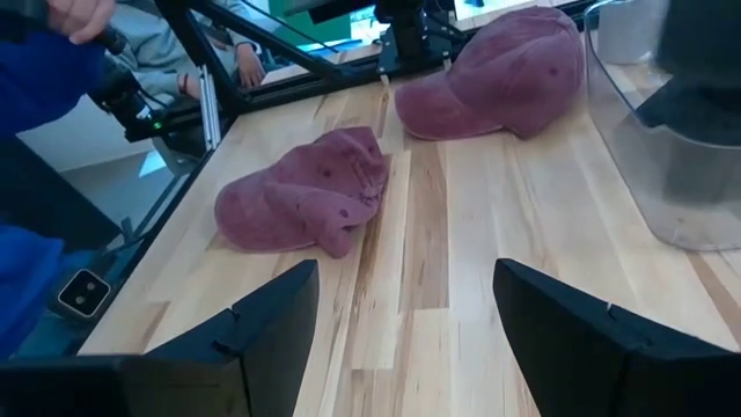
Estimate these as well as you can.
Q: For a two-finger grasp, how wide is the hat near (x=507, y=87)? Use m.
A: 0.212
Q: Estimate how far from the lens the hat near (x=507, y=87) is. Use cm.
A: 42.9
